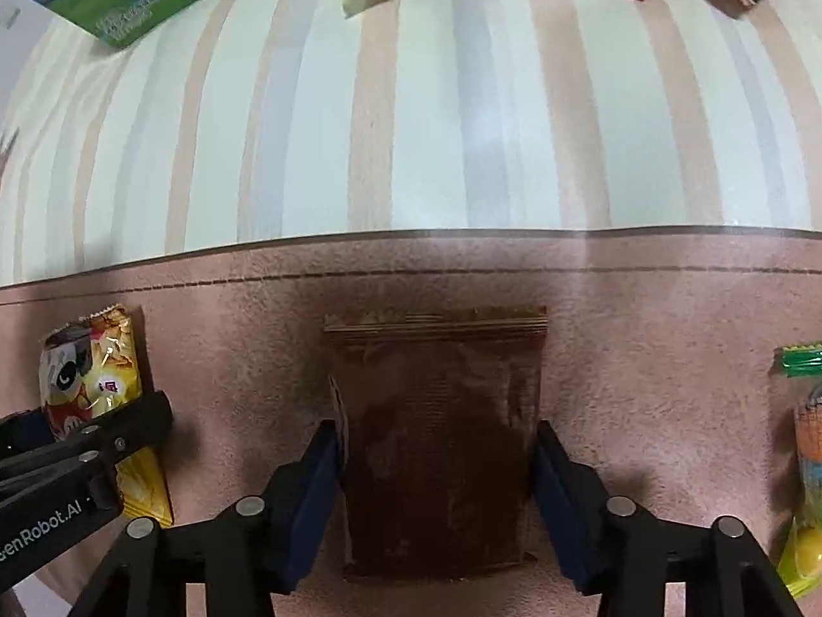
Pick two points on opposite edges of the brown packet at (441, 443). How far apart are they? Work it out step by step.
Physical size ≈ 5.3 cm
Opposite edges: (343, 447), (533, 441)
Size in pixels = √((533 - 343)² + (447 - 441)²) = 190 px
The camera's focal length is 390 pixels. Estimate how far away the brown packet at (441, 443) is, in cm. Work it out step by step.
Distance from the camera = focal length · physical size / size in pixels = 390 · 5.3 / 190 = 10.9 cm
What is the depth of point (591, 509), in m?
0.075
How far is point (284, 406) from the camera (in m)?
0.124
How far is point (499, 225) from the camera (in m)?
0.112
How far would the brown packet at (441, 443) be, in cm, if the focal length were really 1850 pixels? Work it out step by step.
Distance from the camera = focal length · physical size / size in pixels = 1850 · 5.3 / 190 = 51.6 cm
